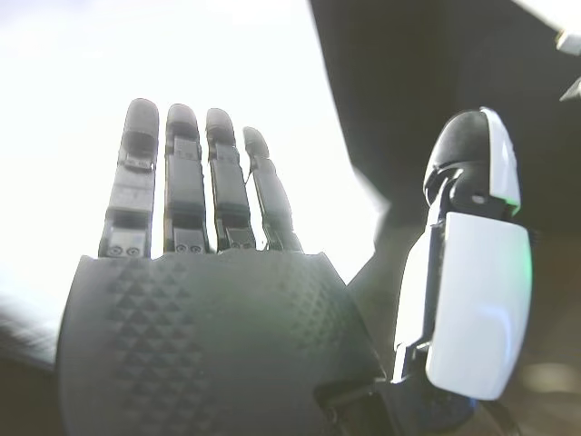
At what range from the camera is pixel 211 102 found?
0.477 meters

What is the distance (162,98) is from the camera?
16.99 inches

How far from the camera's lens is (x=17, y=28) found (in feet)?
1.021
